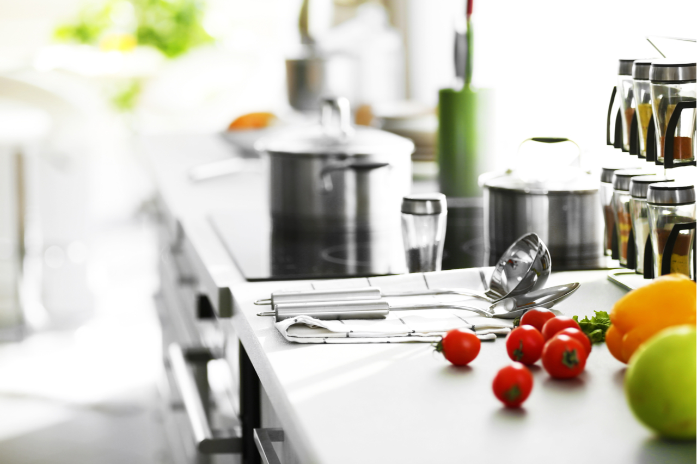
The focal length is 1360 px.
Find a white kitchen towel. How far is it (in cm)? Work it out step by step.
Position in the image: (403, 320)
Edges: (277, 328), (509, 320)
Size in the image = √((509 - 277)² + (328 - 320)²) = 232 px
Physical size ≈ 22.2 cm
Depth = focal length · physical size / size in the image = 1360 · 22.2 / 232 = 130.1 cm
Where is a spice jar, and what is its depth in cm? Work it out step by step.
Position in the image: (641, 216)
Edges: (640, 273), (642, 175)
Size in the image = √((642 - 640)² + (273 - 175)²) = 98 px
Physical size ≈ 10.2 cm
Depth = focal length · physical size / size in the image = 1360 · 10.2 / 98 = 141.6 cm
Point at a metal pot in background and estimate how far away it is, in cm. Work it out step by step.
Position in the image: (337, 174)
Edges: (269, 171), (410, 177)
Size in the image = √((410 - 269)² + (177 - 171)²) = 141 px
Physical size ≈ 18.6 cm
Depth = focal length · physical size / size in the image = 1360 · 18.6 / 141 = 179.4 cm
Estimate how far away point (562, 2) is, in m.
2.122
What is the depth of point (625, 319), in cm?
116.0
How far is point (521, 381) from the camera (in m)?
1.085
